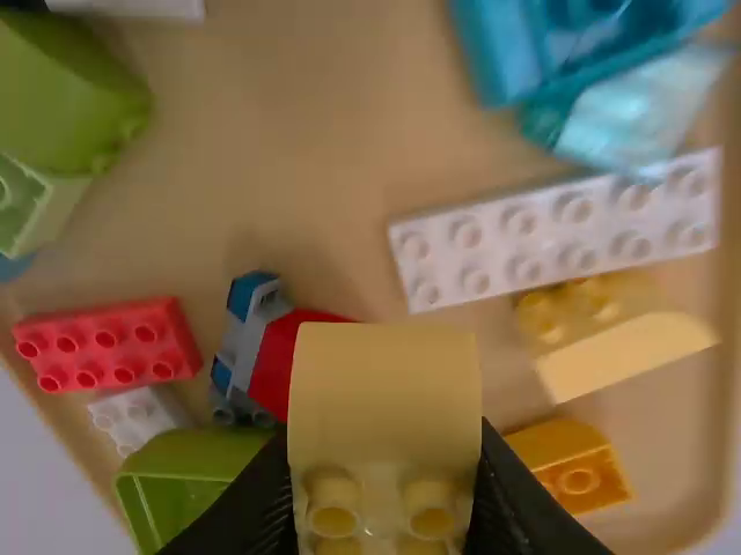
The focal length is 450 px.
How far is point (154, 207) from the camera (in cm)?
15.7
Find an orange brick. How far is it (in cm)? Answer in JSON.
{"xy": [574, 465], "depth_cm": 17.3}
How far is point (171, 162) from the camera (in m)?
0.15
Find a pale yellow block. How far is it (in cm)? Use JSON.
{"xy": [383, 400], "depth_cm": 7.7}
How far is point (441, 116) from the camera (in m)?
0.14
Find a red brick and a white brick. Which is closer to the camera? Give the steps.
Red brick: at (109, 346), depth ≈ 17.2 cm
White brick: at (556, 232), depth ≈ 14.6 cm
Comparison: 14.6 < 17.2
Answer: white brick
